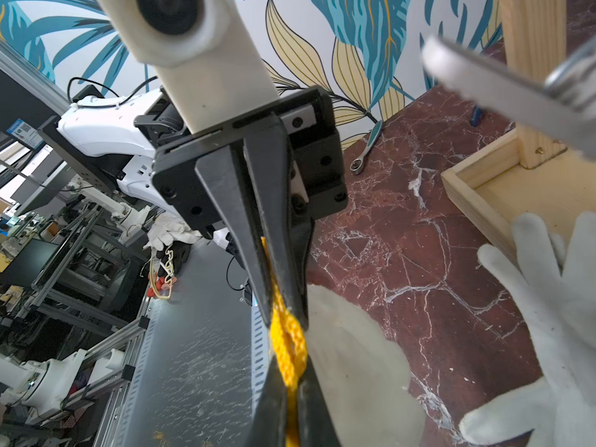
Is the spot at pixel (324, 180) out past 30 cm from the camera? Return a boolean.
false
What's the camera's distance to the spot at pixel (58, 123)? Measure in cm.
33.1 cm
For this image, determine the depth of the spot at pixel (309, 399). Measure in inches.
2.9 in
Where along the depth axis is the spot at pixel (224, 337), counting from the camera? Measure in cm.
53.2 cm
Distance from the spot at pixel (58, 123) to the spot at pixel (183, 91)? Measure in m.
0.342 m
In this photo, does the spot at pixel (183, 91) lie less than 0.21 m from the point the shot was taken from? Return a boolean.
true
